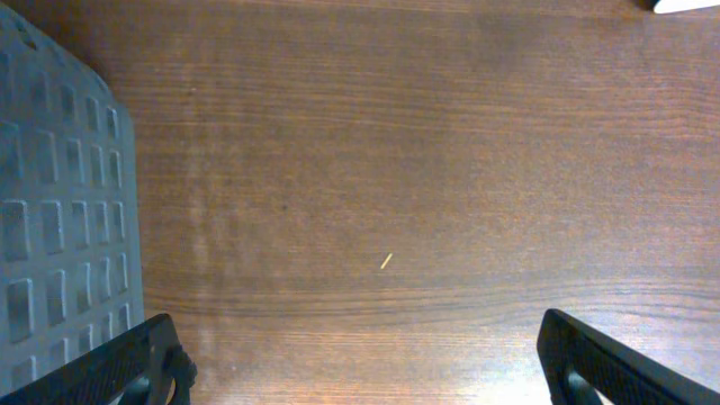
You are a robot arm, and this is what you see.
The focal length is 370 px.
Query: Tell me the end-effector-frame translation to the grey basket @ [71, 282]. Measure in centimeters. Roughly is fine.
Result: Go 17 cm left, 7 cm down and 10 cm forward.
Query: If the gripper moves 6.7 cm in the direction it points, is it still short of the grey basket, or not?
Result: Yes
